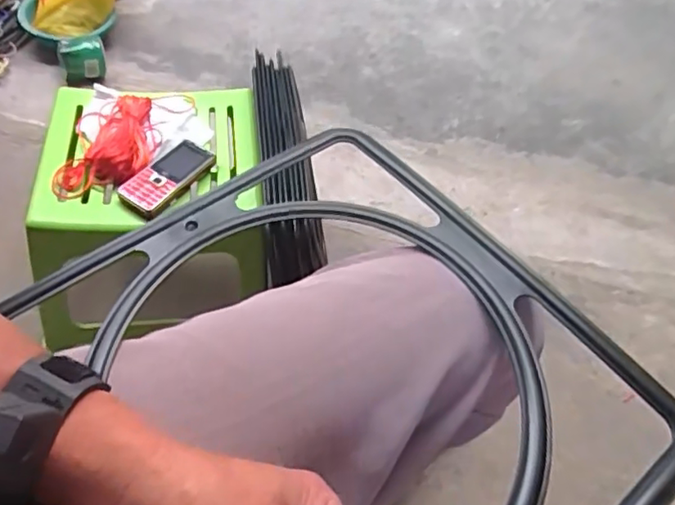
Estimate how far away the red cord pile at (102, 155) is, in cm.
79.7
